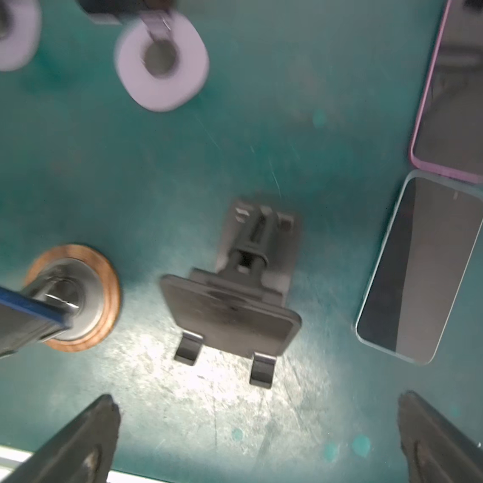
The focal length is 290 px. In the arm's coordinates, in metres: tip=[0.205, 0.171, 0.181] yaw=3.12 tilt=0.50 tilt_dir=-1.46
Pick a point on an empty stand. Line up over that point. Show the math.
Empty stand: pixel (233, 305)
Where the gripper would land: (256, 348)
Gap right in the image ~ -0.010 m
Gap up in the image ~ 0.029 m
Image right, in the arm's axes = (cos(yaw), sin(yaw)) = (cos(3.12), sin(3.12)) = (-1.000, 0.022)
Image up, in the arm's axes = (-sin(yaw), cos(yaw)) = (-0.022, -1.000)
Move = gap right * image right + gap up * image up = -0.010 * (-1.000, 0.022) + 0.029 * (-0.022, -1.000) = (0.009, -0.029) m
Target = tip + move = (0.205, 0.171) + (0.009, -0.029) = (0.214, 0.142) m
Length of the move = sqrt(0.009**2 + (-0.029)**2) = 0.030 m
Already lined up (within 0.02 m)? 0.030 >= 0.02, so no
